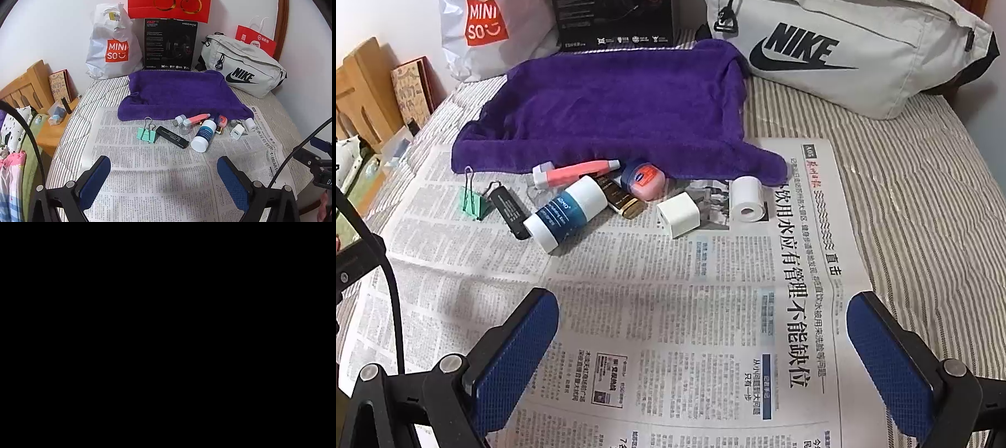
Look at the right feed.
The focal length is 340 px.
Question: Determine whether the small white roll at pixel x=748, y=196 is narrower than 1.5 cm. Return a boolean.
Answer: false

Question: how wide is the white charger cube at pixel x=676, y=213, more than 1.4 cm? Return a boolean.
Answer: true

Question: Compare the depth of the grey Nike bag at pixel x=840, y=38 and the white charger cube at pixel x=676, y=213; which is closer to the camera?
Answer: the white charger cube

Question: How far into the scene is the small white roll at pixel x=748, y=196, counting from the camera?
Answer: roughly 28.8 cm

